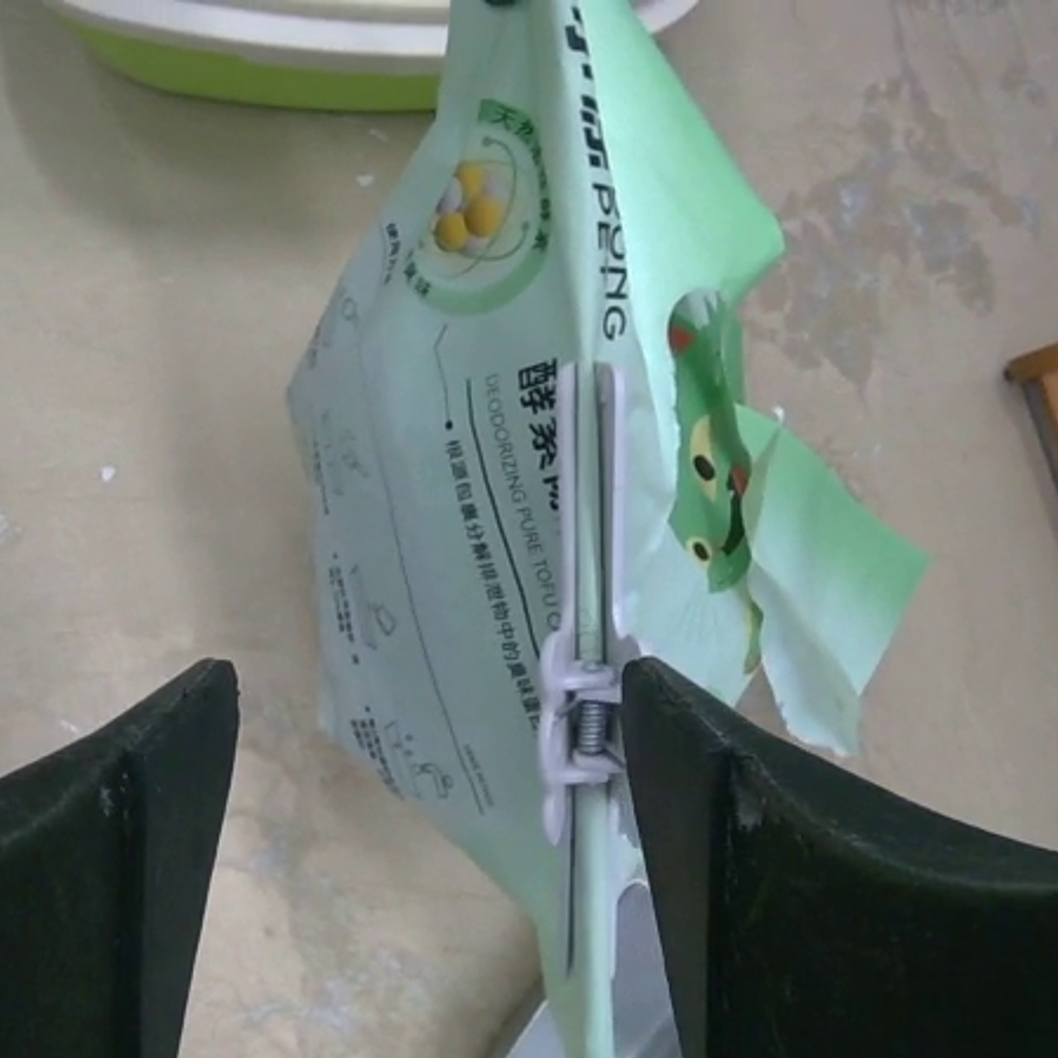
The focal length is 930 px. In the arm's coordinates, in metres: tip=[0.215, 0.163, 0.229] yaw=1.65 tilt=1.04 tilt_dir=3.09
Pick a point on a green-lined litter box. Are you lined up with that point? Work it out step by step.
Green-lined litter box: at (265, 53)
Going straight down, the gripper lands at: (336, 688)
Offset right in the picture ≈ -0.026 m
Offset up in the picture ≈ 0.210 m
Picture right, in the arm's axes = (cos(yaw), sin(yaw)) = (cos(1.65), sin(1.65)) = (-0.079, 0.997)
Picture up, in the arm's axes = (-sin(yaw), cos(yaw)) = (-0.997, -0.079)
Move = offset right × picture right + offset up × picture up = -0.026 × (-0.079, 0.997) + 0.210 × (-0.997, -0.079) = (-0.207, -0.043) m
Goal = tip + move = (0.215, 0.163) + (-0.207, -0.043) = (0.008, 0.120) m
Length of the move = √((-0.207)² + (-0.043)²) = 0.211 m
Lined up (within 0.02 m)? 0.211 ≥ 0.02, so no
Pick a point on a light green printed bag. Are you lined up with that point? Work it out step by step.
Light green printed bag: at (552, 496)
Going straight down, the gripper lands at: (336, 688)
Offset right in the picture ≈ 0.042 m
Offset up in the picture ≈ 0.043 m
Picture right, in the arm's axes = (cos(yaw), sin(yaw)) = (cos(1.65), sin(1.65)) = (-0.079, 0.997)
Picture up, in the arm's axes = (-sin(yaw), cos(yaw)) = (-0.997, -0.079)
Move = offset right × picture right + offset up × picture up = 0.042 × (-0.079, 0.997) + 0.043 × (-0.997, -0.079) = (-0.046, 0.038) m
Goal = tip + move = (0.215, 0.163) + (-0.046, 0.038) = (0.169, 0.201) m
Length of the move = √((-0.046)² + 0.038²) = 0.060 m
Lined up (within 0.02 m)? 0.060 ≥ 0.02, so no
